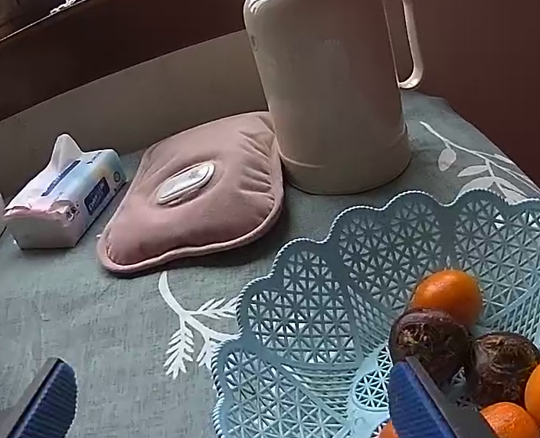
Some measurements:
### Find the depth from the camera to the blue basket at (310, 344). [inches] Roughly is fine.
It's roughly 10 in from the lens.

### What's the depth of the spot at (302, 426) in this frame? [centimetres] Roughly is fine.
It's 22 cm away.

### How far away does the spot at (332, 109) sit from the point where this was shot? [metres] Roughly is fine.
About 0.38 m.

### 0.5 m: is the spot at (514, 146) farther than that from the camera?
yes

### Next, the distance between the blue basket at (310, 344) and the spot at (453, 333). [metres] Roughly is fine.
0.08 m

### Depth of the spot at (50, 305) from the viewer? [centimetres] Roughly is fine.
The camera is 37 cm from the spot at (50, 305).

